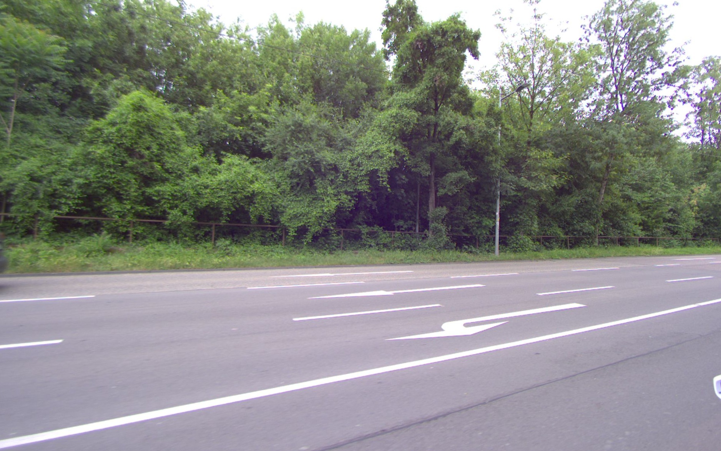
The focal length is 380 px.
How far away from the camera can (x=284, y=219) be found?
14658 millimetres

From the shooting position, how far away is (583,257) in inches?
751

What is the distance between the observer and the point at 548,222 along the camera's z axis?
22330 millimetres

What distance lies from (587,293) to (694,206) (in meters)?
30.6

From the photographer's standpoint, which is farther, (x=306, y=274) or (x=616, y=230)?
(x=616, y=230)

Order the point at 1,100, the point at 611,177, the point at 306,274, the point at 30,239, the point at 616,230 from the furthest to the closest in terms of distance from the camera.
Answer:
the point at 611,177, the point at 616,230, the point at 1,100, the point at 306,274, the point at 30,239

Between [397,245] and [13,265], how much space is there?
12900mm

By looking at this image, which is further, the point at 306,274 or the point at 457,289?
the point at 306,274

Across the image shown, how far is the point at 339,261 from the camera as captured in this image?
1379cm

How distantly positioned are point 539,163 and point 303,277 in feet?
50.5

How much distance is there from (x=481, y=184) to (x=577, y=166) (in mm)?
9170

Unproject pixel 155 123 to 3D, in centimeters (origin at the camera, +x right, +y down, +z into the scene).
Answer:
(-704, -337, 1313)

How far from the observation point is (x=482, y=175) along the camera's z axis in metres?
21.1

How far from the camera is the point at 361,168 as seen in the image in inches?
592

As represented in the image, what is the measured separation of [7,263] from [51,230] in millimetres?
937

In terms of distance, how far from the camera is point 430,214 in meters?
17.0

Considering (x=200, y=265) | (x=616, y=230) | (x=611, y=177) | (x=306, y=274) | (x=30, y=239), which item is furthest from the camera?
(x=611, y=177)

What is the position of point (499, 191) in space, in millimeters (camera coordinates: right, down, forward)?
(7284, -1701, 19764)

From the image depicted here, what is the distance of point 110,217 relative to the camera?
12566mm

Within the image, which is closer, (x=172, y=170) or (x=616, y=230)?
(x=172, y=170)

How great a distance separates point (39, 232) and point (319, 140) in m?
9.21

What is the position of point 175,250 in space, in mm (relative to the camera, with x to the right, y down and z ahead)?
(-5901, 774, 12136)

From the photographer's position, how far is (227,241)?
14312 millimetres
